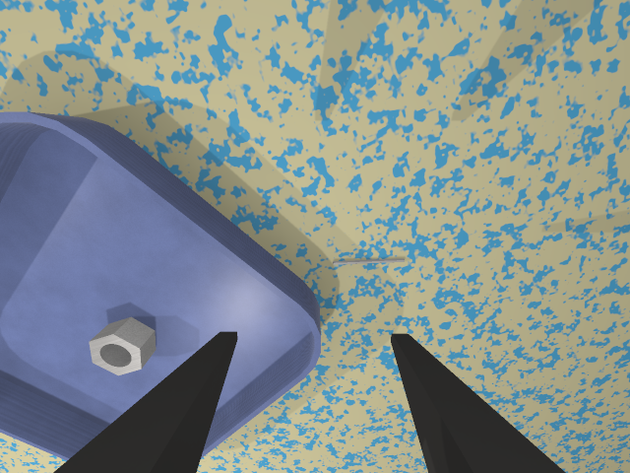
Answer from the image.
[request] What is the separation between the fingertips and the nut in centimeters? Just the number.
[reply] 17.6
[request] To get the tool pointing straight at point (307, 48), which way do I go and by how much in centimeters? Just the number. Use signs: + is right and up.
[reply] [-0.4, 13.0]
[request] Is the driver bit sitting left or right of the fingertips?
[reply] right
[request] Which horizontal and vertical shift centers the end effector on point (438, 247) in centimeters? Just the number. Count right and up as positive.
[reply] [9.6, 0.2]
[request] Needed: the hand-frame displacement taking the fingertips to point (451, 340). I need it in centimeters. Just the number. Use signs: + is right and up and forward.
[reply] [12.4, -9.0, 9.6]
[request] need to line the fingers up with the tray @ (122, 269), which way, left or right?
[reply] left
